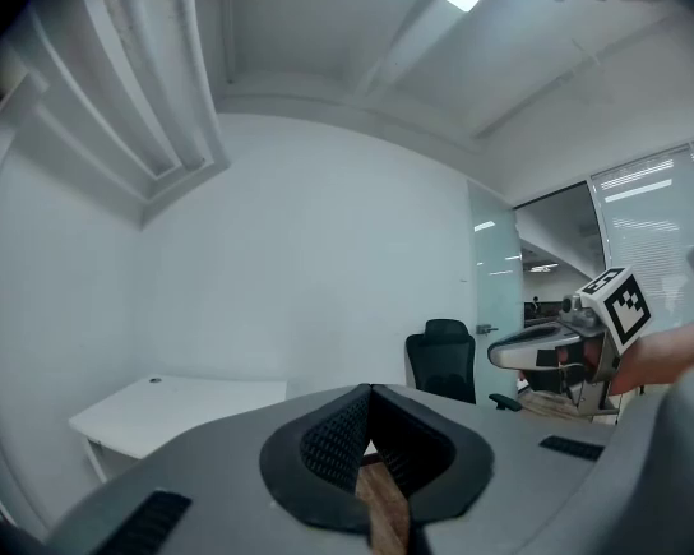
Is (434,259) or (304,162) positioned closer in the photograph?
(304,162)

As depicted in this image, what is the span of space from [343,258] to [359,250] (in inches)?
4.41

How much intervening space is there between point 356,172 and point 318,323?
1.04 meters

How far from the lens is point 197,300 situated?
933 millimetres

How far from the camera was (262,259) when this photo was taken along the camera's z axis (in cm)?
104.9

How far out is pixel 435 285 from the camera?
4.277ft

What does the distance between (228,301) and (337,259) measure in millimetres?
658

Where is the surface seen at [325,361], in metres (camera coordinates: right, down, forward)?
(-0.128, 0.486, 1.052)

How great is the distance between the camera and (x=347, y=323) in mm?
1115

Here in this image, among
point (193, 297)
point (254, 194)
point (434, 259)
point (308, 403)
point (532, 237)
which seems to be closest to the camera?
point (308, 403)

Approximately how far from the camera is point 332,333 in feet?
3.56

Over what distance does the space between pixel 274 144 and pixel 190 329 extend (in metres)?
1.26

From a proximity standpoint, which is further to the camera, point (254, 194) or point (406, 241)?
point (406, 241)

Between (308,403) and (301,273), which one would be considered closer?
(308,403)

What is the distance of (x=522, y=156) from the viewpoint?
1.56 metres

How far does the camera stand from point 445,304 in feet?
4.29

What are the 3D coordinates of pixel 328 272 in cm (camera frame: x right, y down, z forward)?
(-10.9, -3.0, 113.0)

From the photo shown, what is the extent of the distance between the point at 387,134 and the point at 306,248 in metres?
1.42

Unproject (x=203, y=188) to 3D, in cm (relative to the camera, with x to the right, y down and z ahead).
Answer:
(-89.5, -55.8, 101.2)

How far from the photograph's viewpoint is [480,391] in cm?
128.6

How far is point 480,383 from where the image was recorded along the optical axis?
129.2 cm

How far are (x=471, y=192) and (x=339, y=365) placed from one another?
1882 millimetres

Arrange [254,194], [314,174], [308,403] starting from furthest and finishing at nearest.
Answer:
[314,174] > [254,194] > [308,403]
